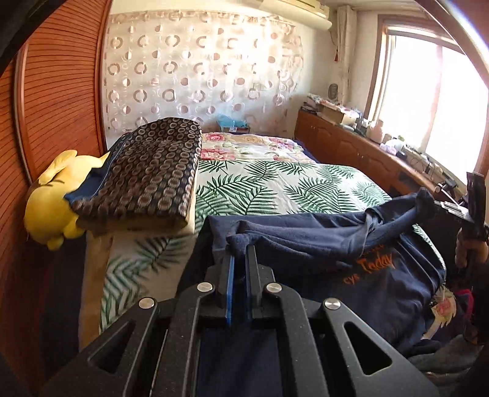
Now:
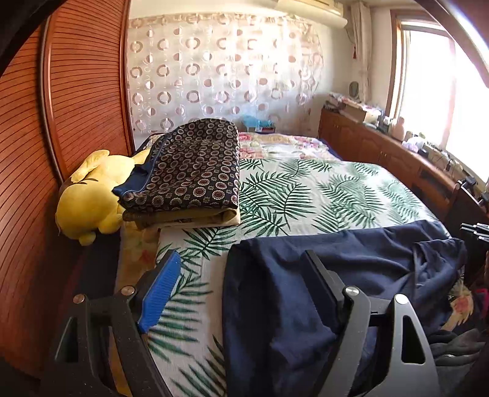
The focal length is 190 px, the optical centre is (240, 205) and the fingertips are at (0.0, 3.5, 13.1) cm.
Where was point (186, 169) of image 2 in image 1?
[139, 174]
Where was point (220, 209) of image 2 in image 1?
[168, 218]
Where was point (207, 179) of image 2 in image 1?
[155, 184]
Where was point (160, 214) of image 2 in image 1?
[110, 222]
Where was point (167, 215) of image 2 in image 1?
[117, 224]
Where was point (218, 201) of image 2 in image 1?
[164, 210]
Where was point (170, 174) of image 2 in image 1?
[122, 179]
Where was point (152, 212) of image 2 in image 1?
[102, 220]
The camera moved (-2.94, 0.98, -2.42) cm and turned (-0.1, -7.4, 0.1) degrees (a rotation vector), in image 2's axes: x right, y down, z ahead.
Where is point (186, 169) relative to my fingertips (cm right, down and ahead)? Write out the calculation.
Match in image 1: (139, 174)
Lens distortion: too large to triangulate
Depth by eye ≈ 27.4 cm
Right of the camera ≈ -8.0 cm
Down from the camera ≈ -5.3 cm
Offset = (right, down, depth) - fingertips = (-8.0, -5.3, 27.4) - (0.0, 3.5, 13.1) = (-8.0, -8.8, 14.3) cm
Would closing now pinch that exact spot? no
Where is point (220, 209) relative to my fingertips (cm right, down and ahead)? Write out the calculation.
Match in image 1: (168, 218)
Lens distortion: too large to triangulate
Depth by eye ≈ 24.0 cm
Right of the camera = (x - centre x) · depth / focal length = (220 - 240) · 24.0 / 190 = -2.5 cm
Down from the camera = (y - centre y) · depth / focal length = (209 - 205) · 24.0 / 190 = 0.5 cm
Offset = (right, down, depth) - fingertips = (-2.5, 0.5, 24.0) - (0.0, 3.5, 13.1) = (-2.5, -3.0, 10.9) cm
Would closing now pinch that exact spot? no
